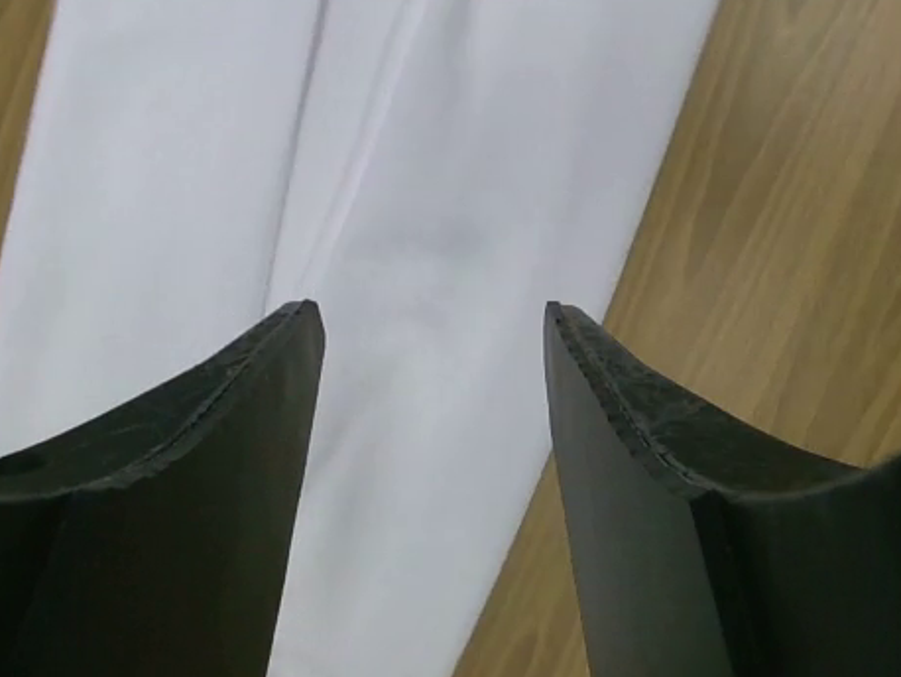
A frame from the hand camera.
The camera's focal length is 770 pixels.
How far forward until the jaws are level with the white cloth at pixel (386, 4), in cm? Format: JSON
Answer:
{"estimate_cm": 15.4}
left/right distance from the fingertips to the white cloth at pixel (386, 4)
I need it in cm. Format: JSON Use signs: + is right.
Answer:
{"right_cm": -2.0}
